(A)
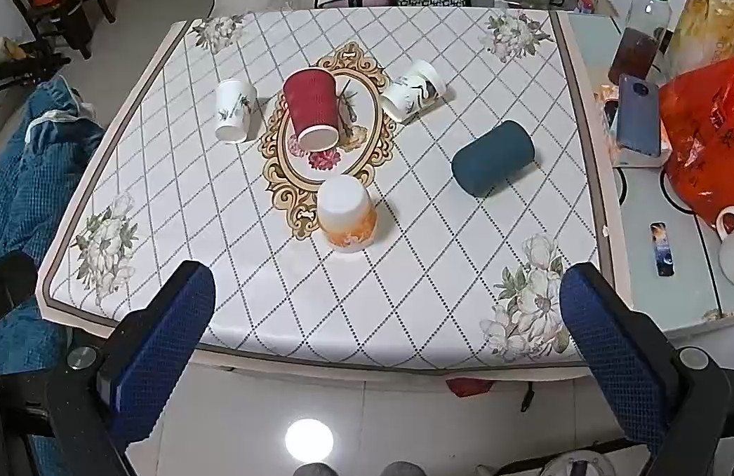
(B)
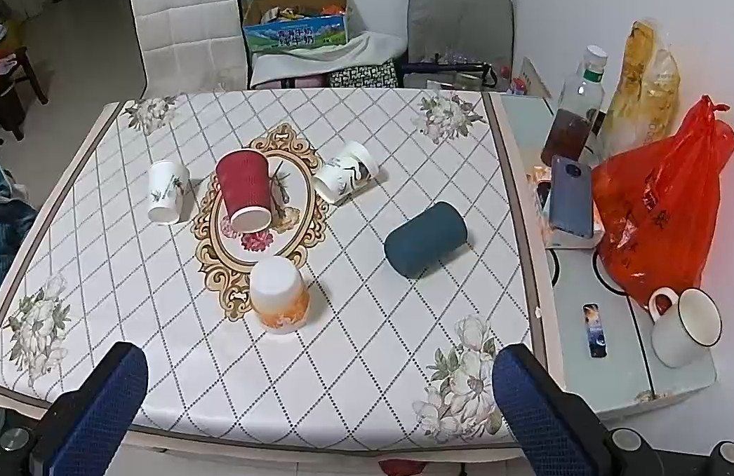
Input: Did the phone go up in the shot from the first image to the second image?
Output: No.
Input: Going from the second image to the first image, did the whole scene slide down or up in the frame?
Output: Up.
